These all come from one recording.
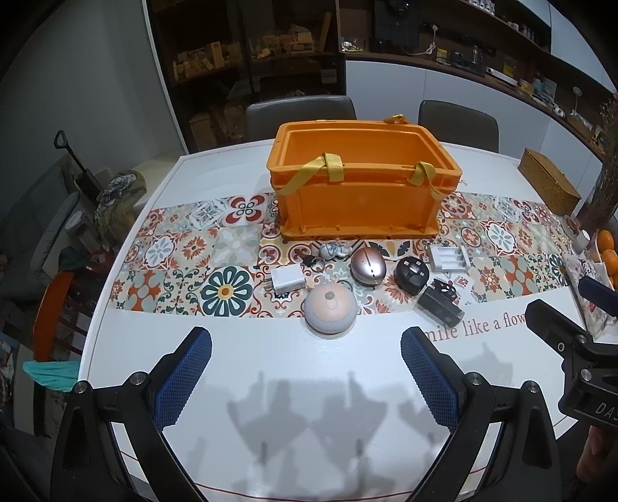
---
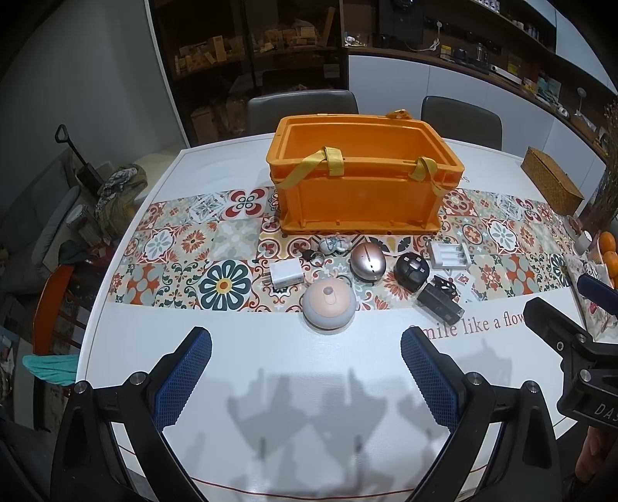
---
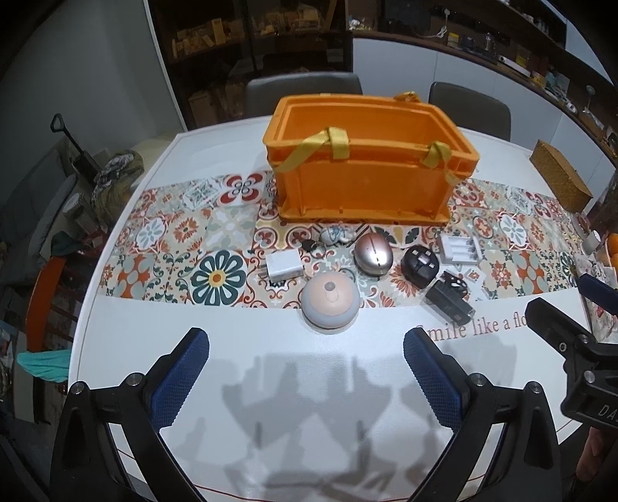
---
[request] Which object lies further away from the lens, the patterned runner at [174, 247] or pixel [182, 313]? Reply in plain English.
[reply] The more distant is the patterned runner at [174, 247].
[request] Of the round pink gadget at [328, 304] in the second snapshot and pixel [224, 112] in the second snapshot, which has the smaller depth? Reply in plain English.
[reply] The round pink gadget at [328, 304] in the second snapshot is nearer the lens.
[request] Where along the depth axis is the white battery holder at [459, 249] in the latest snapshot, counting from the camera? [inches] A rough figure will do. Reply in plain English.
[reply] Somewhere near 13 in.
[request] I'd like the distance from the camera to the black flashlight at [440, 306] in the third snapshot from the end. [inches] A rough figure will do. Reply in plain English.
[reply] Looks like 11 in.
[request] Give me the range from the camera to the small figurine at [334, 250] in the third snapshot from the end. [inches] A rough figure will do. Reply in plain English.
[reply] Depth: 15 in.
